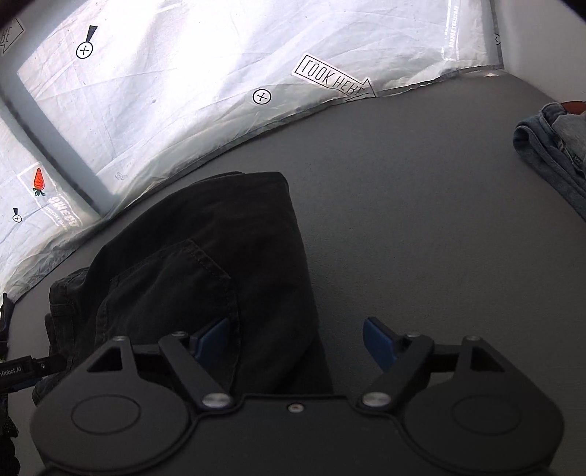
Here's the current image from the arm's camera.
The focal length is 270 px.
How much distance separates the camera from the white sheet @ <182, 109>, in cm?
Around 34.9 centimeters.
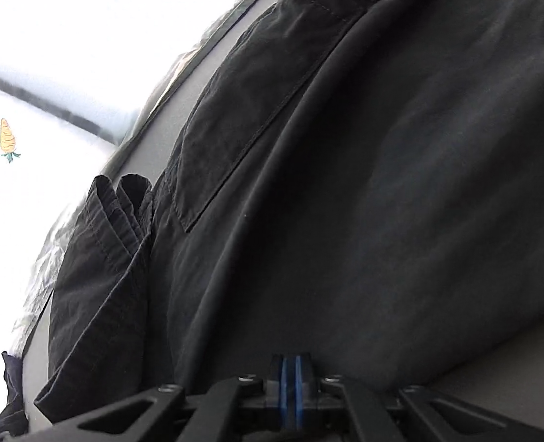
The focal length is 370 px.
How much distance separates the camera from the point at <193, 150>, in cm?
Around 22.8 centimeters.
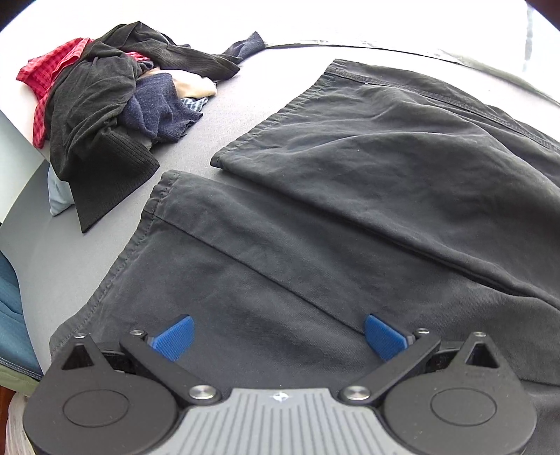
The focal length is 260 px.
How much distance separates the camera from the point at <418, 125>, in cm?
Around 19.5 centimeters.
